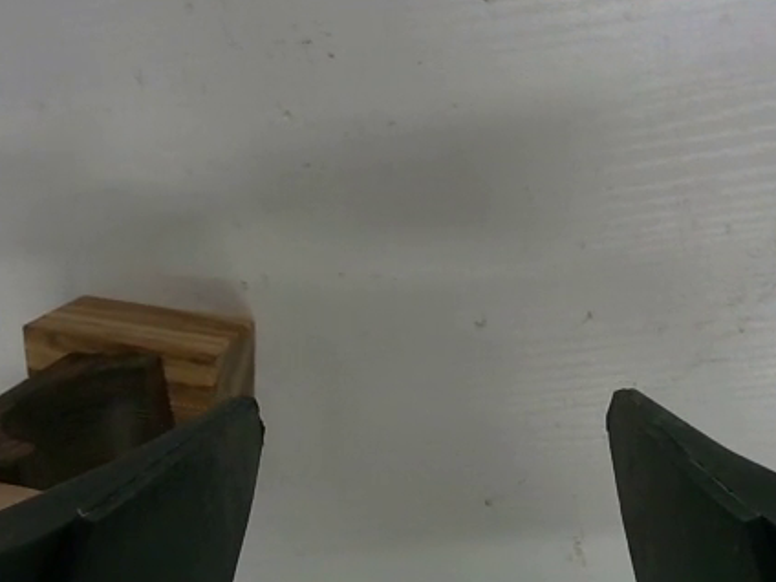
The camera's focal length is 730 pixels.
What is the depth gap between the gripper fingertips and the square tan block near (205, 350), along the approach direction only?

Approximately 4.3 cm.

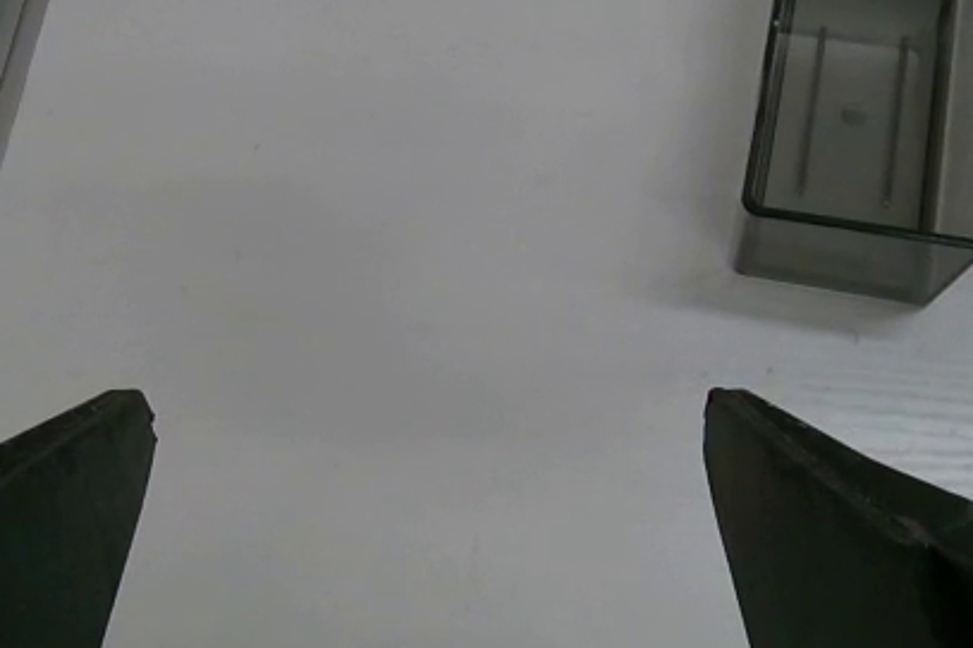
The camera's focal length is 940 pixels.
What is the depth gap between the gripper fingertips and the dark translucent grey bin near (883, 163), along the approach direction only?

Approximately 18.8 cm.

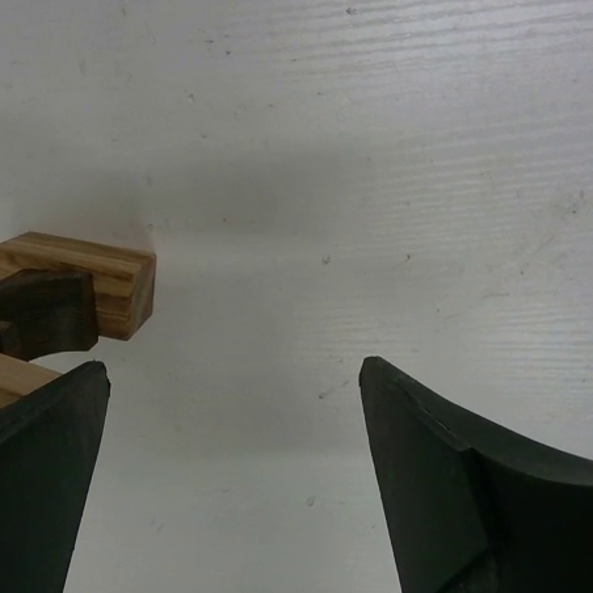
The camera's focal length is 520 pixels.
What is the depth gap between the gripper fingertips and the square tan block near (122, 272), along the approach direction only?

Approximately 5.4 cm.

